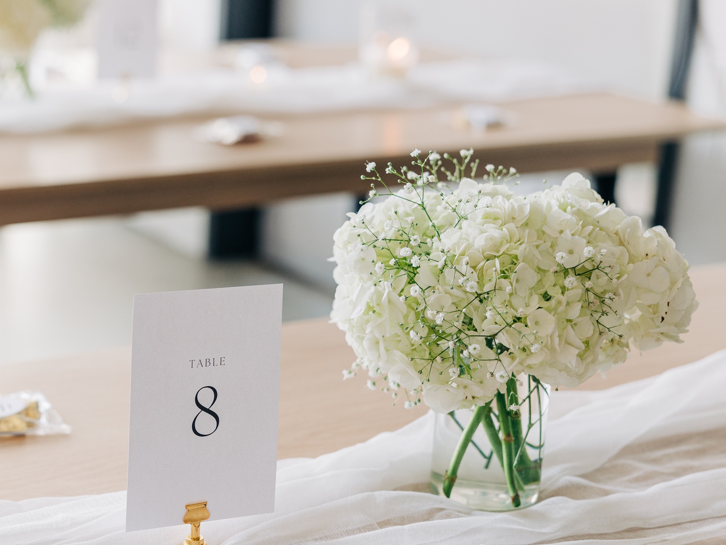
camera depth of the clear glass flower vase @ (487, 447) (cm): 120
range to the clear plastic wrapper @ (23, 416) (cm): 132
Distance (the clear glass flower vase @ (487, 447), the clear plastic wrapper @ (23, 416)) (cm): 36
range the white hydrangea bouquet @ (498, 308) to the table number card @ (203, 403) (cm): 19
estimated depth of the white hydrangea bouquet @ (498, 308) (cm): 107
